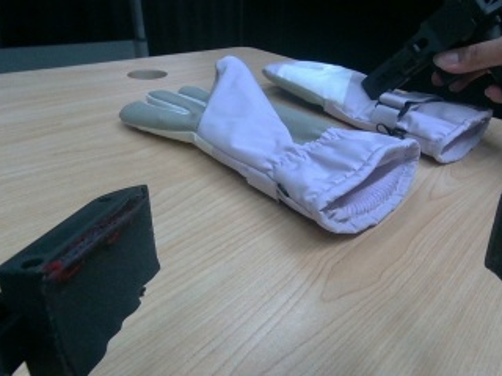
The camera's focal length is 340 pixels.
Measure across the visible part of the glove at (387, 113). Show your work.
Real size ≈ 23.3 cm
Edge pixels: (269, 78), (478, 140)
Size in pixels = √((478 - 269)² + (140 - 78)²) = 218 px
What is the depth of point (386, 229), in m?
0.211
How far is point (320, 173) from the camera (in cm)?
19.8
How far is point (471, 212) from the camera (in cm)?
23.5
